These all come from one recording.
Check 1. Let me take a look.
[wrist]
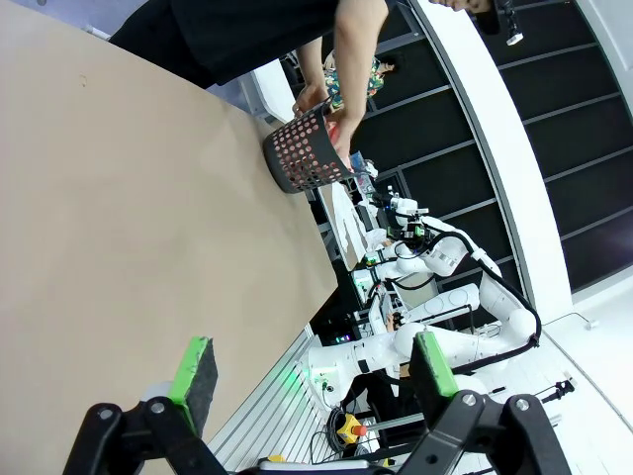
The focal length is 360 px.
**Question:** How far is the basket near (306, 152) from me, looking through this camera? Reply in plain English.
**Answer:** The camera is 0.93 metres from the basket near (306, 152).

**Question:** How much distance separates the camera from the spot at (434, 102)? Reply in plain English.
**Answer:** Estimated at 4.41 metres.

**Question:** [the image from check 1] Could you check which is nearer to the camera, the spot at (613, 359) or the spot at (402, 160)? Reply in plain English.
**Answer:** It looks like the spot at (613, 359) is nearer.

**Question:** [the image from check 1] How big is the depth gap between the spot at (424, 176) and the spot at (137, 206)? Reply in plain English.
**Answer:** About 4.19 metres further away.

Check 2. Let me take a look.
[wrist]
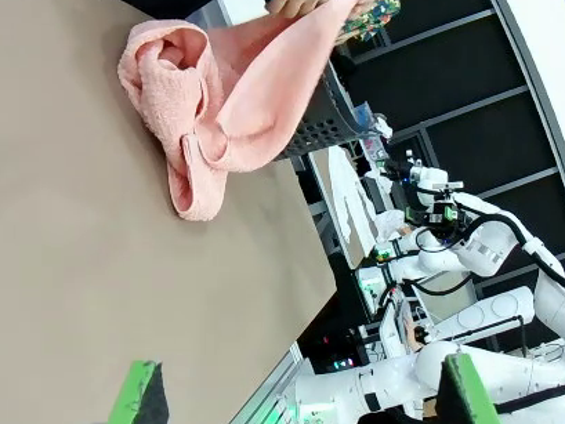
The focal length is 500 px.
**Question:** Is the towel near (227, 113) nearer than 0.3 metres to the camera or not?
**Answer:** No

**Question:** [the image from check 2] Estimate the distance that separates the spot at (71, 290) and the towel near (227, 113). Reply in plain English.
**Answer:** Roughly 0.32 metres.

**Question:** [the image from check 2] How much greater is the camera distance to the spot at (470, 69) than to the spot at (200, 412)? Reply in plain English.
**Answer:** Around 3.93 metres, I think.

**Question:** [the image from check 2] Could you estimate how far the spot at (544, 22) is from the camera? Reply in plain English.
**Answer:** The depth is 3.91 metres.

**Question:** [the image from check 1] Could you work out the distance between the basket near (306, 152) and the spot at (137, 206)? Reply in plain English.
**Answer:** My estimate is 0.58 metres.

